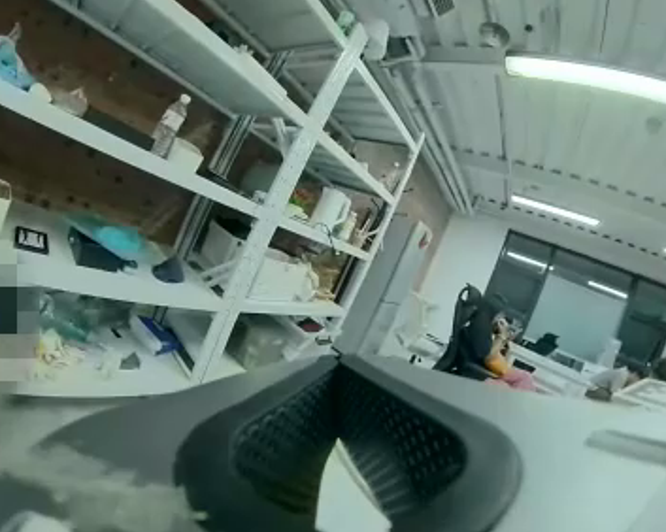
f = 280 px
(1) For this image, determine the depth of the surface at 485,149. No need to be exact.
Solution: roughly 3.1 metres
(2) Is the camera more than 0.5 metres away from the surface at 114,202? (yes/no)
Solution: yes
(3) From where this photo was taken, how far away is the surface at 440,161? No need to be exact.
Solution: roughly 3.2 metres
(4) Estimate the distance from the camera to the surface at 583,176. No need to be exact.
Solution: roughly 2.6 metres
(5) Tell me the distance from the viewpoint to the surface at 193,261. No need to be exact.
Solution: roughly 1.5 metres
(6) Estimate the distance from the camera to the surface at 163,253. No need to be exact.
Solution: roughly 1.3 metres
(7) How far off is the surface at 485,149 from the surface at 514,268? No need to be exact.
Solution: roughly 2.5 metres
